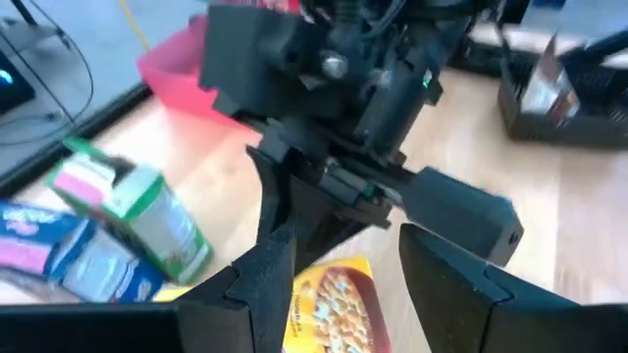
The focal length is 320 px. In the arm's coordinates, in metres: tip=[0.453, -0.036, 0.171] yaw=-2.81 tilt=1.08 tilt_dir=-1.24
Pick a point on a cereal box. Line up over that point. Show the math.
Cereal box: pixel (335, 325)
Where the gripper would land: (335, 307)
Offset right in the image ≈ 0.000 m
Offset up in the image ≈ -0.006 m
Image right, in the arm's axes = (cos(yaw), sin(yaw)) = (cos(-2.81), sin(-2.81)) = (-0.946, -0.326)
Image up, in the arm's axes = (-sin(yaw), cos(yaw)) = (0.326, -0.946)
Move = offset right × image right + offset up × image up = 0.000 × (-0.946, -0.326) + (-0.006) × (0.326, -0.946) = (-0.002, 0.006) m
Goal = tip + move = (0.453, -0.036) + (-0.002, 0.006) = (0.451, -0.030) m
Length of the move = √((-0.002)² + 0.006²) = 0.006 m
Already lined up (within 0.02 m)? 0.006 < 0.02, so yes
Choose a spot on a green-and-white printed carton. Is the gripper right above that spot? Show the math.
Green-and-white printed carton: pixel (114, 189)
Where the gripper would land: (335, 307)
Offset right in the image ≈ -0.136 m
Offset up in the image ≈ 0.067 m
Image right, in the arm's axes = (cos(yaw), sin(yaw)) = (cos(-2.81), sin(-2.81)) = (-0.946, -0.326)
Image up, in the arm's axes = (-sin(yaw), cos(yaw)) = (0.326, -0.946)
Move = offset right × image right + offset up × image up = -0.136 × (-0.946, -0.326) + 0.067 × (0.326, -0.946) = (0.150, -0.019) m
Goal = tip + move = (0.453, -0.036) + (0.150, -0.019) = (0.603, -0.055) m
Length of the move = √(0.150² + (-0.019)²) = 0.151 m
Lined up (within 0.02 m)? 0.151 ≥ 0.02, so no
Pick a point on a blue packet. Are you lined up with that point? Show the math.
Blue packet: pixel (57, 246)
Where the gripper would land: (335, 307)
Offset right in the image ≈ -0.153 m
Offset up in the image ≈ 0.029 m
Image right, in the arm's axes = (cos(yaw), sin(yaw)) = (cos(-2.81), sin(-2.81)) = (-0.946, -0.326)
Image up, in the arm's axes = (-sin(yaw), cos(yaw)) = (0.326, -0.946)
Move = offset right × image right + offset up × image up = -0.153 × (-0.946, -0.326) + 0.029 × (0.326, -0.946) = (0.154, 0.022) m
Goal = tip + move = (0.453, -0.036) + (0.154, 0.022) = (0.607, -0.014) m
Length of the move = √(0.154² + 0.022²) = 0.156 m
Lined up (within 0.02 m)? 0.156 ≥ 0.02, so no
